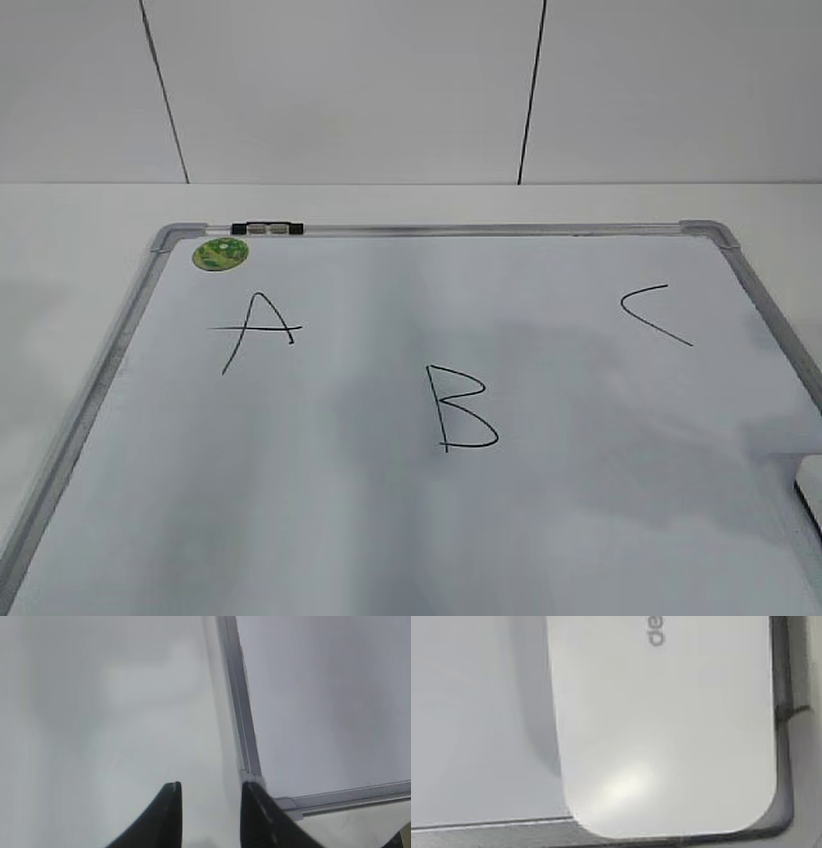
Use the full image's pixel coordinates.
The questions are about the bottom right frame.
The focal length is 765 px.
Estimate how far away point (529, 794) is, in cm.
25.8
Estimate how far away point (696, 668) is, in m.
0.21
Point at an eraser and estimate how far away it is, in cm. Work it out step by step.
Location: (666, 665)
Opposite edges: (547, 635), (769, 626)
Size in pixels = √((769 − 547)² + (635 − 626)²) = 222 px
Physical size ≈ 6.1 cm
Depth = focal length × physical size / size in pixels = 765 × 6.1 / 222 = 21.0 cm
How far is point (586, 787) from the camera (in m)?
0.23
